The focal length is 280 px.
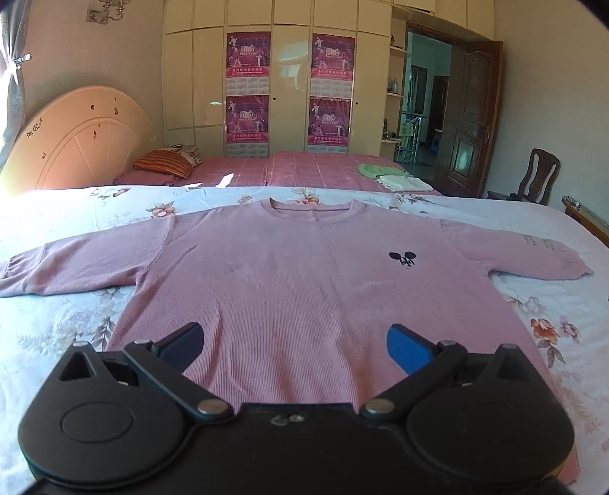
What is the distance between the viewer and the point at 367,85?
2.158 metres

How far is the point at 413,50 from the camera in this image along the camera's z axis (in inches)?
168.14

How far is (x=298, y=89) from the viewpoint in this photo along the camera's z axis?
7.048ft

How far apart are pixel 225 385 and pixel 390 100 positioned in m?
2.930

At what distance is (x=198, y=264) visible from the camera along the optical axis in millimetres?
368

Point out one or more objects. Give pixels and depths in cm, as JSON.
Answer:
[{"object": "floral bedsheet", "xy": [69, 328], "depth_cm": 24.9}, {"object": "pink checked cover", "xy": [274, 171], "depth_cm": 157.3}, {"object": "small dark emblem", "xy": [402, 259], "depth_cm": 40.0}, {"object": "pink long-sleeved sweater", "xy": [289, 274], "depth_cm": 36.2}, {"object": "striped pillow", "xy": [164, 163], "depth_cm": 156.7}]

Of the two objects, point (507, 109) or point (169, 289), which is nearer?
point (169, 289)

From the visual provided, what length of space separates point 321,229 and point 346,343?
0.240 m

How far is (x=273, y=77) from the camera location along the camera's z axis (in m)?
2.069

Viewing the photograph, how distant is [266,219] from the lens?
0.486 metres

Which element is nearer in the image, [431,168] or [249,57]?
[249,57]

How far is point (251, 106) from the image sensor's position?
219.5 centimetres

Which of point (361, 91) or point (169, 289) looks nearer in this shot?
point (169, 289)

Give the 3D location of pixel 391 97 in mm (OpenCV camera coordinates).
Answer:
(927, -1609, 2393)

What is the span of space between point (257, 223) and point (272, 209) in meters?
0.059

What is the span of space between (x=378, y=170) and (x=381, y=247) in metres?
1.315

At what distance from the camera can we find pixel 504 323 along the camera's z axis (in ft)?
0.925

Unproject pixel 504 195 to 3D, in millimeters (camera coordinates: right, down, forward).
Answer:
(1894, -585, 2067)
